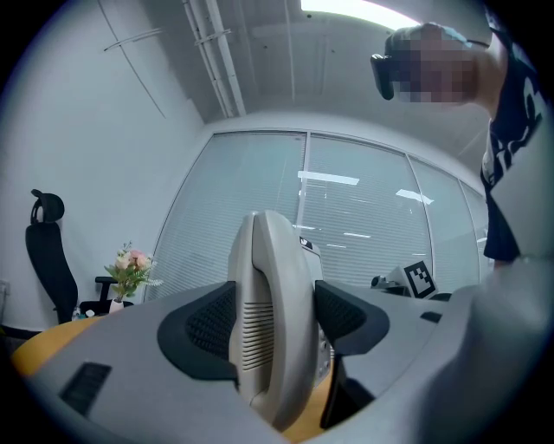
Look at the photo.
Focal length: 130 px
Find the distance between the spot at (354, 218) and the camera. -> 83 cm
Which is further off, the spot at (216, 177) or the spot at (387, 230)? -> the spot at (216, 177)
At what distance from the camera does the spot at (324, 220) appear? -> 84 cm
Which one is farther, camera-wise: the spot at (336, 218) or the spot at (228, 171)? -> the spot at (228, 171)
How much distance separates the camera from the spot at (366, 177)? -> 95 cm
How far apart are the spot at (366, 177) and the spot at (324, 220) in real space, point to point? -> 59 cm
